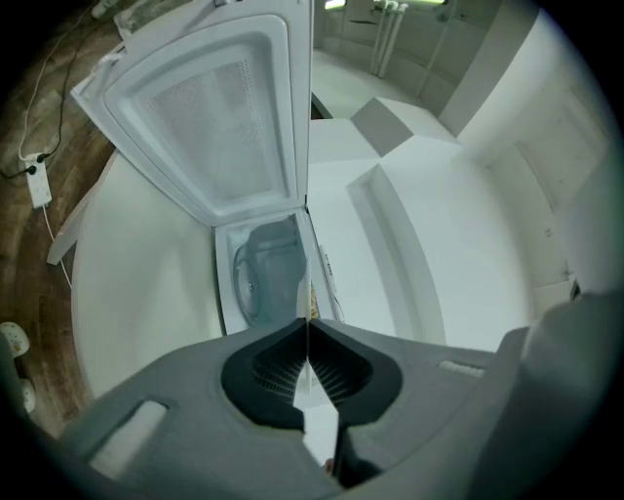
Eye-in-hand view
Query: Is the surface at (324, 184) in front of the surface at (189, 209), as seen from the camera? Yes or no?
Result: No.
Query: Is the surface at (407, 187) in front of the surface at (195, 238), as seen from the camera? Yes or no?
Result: No.
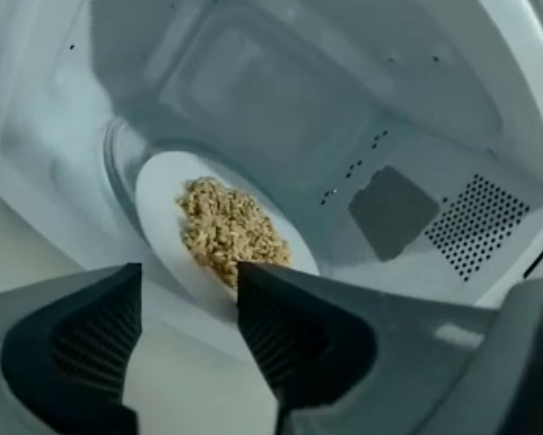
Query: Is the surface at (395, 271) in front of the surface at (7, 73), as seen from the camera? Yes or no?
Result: No.
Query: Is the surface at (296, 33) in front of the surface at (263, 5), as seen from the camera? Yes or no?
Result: No.
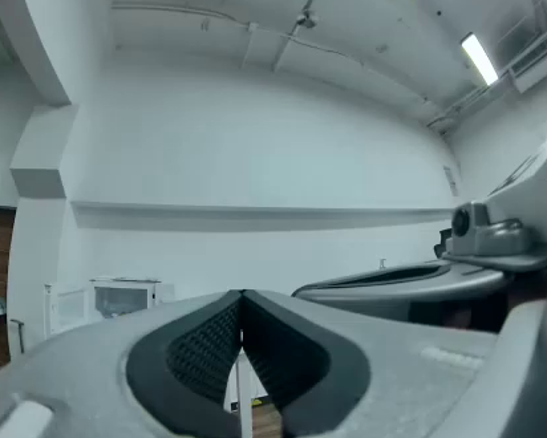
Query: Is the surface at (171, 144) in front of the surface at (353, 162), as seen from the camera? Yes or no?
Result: Yes.
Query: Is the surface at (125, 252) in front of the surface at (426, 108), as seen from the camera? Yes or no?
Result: Yes.
